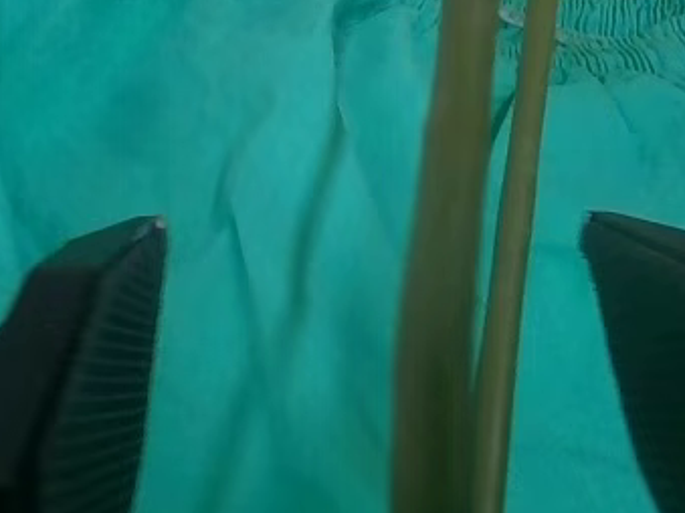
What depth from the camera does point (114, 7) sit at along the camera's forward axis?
21.3 cm

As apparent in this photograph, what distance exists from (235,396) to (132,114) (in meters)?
0.076

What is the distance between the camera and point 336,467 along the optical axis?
0.166 m

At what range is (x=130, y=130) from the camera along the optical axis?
19.3 cm

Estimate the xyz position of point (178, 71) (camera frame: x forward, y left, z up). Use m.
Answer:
(0.200, 0.042, 0.047)

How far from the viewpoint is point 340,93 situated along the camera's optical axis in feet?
0.643

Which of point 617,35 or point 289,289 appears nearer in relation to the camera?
point 289,289

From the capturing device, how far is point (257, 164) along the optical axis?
0.184 meters

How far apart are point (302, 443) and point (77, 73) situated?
110 mm

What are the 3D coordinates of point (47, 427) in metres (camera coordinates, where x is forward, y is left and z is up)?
(0.064, 0.023, -0.013)

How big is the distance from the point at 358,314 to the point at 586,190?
78 millimetres

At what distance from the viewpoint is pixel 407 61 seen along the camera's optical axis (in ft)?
0.680

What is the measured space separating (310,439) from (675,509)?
93 millimetres

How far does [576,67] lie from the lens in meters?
0.233

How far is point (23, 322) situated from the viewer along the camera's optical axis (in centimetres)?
7.4

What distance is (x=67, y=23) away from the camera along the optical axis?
0.677 feet

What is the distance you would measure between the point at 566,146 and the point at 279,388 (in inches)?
4.16

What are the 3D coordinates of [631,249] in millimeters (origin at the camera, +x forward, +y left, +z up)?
(94, -33, 1)

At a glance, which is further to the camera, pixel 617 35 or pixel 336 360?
pixel 617 35
